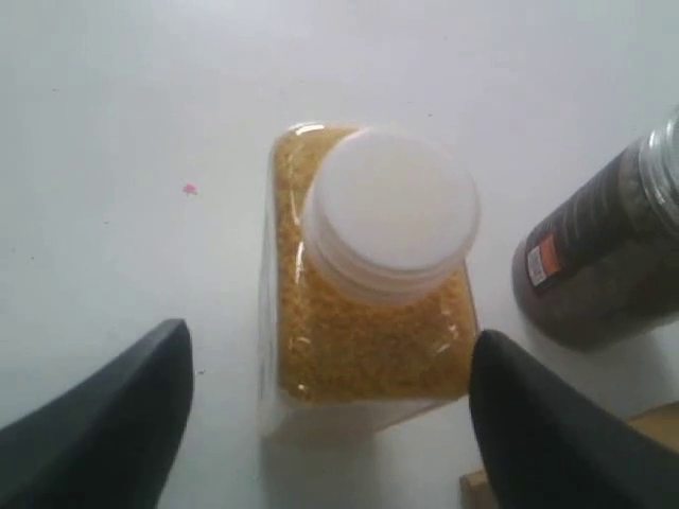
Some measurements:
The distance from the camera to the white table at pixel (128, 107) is 30.0 cm.
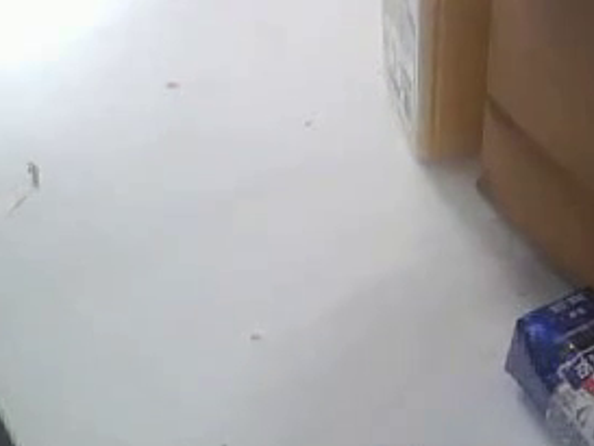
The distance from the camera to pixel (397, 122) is 63.4 cm.
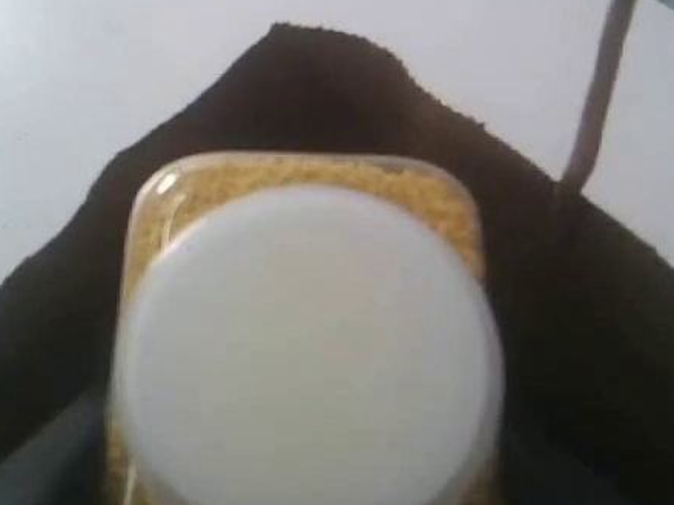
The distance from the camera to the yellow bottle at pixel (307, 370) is 7.9 cm.
